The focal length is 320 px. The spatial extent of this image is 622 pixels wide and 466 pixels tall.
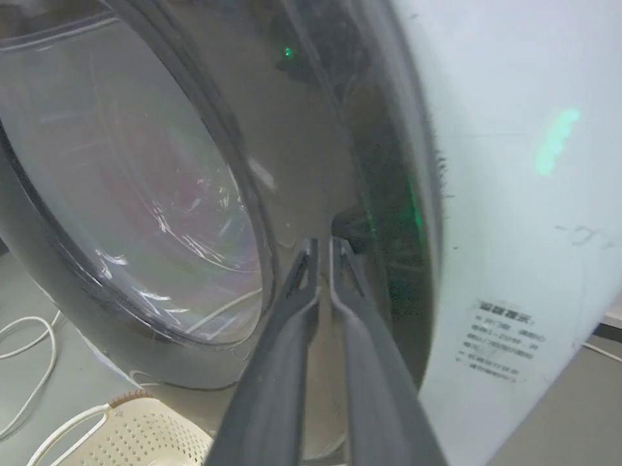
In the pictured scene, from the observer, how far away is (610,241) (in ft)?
0.318

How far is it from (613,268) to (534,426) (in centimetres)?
62.0

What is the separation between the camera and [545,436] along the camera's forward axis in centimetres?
52.0

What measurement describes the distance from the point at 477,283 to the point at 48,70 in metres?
0.323

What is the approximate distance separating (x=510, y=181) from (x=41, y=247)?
1.344 feet

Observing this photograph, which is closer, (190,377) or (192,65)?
(192,65)

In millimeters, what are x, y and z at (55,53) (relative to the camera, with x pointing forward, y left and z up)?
(223, 185, 130)

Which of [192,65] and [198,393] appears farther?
[198,393]

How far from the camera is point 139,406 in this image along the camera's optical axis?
44.6cm

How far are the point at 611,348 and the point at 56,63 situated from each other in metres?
0.996

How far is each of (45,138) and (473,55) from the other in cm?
34.5

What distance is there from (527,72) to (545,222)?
0.161 ft

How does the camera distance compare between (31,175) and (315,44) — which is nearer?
(315,44)

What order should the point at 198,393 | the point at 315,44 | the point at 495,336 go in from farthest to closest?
1. the point at 198,393
2. the point at 495,336
3. the point at 315,44

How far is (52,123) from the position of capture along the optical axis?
0.886ft

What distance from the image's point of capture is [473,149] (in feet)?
0.343

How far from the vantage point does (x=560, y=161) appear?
0.093 metres

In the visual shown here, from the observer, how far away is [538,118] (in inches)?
3.58

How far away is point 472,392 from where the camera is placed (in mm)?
161

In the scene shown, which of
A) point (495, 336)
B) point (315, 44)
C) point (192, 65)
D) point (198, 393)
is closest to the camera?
point (315, 44)

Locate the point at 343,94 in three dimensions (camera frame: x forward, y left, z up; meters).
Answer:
(0.088, -0.009, 0.039)

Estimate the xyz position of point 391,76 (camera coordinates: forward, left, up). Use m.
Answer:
(0.086, -0.022, 0.043)

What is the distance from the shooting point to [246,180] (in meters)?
0.126
